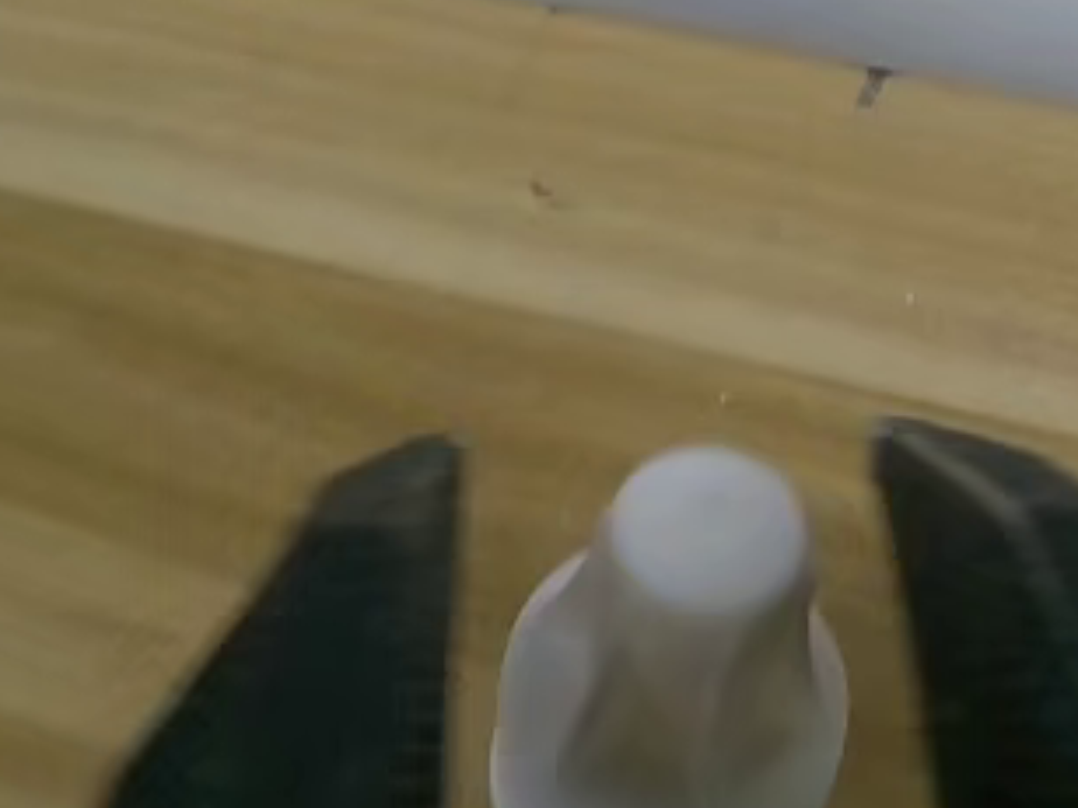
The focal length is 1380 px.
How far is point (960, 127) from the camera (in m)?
0.18
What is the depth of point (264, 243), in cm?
15.9
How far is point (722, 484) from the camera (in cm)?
8.6
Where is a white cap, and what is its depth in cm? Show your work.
Position in the image: (670, 722)
Edge pixels: (502, 672), (845, 717)
Size in the image = sqrt((845 - 502)^2 + (717 - 672)^2) = 346 px
Physical size: about 2.5 cm
Depth = focal length * physical size / size in the image = 1380 * 2.5 / 346 = 10.0 cm
